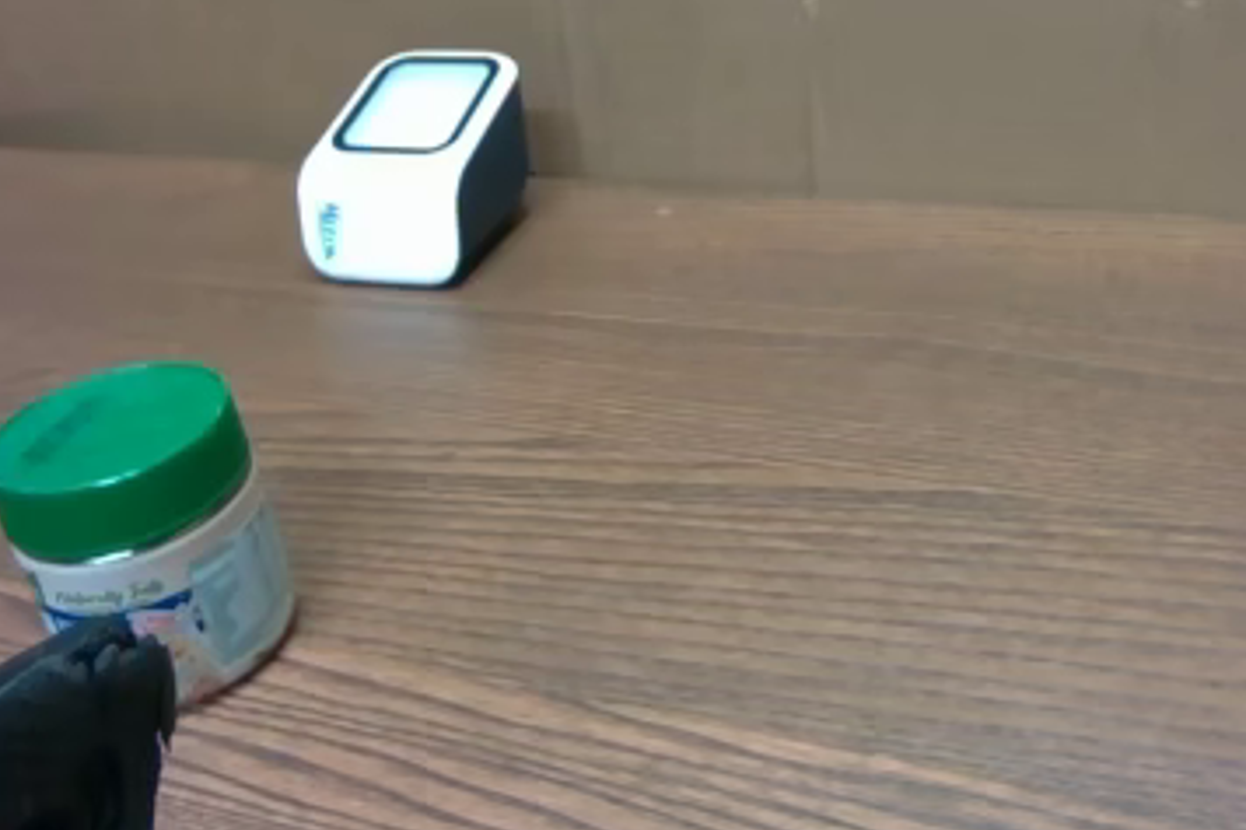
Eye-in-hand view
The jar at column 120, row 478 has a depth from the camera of 30 cm.
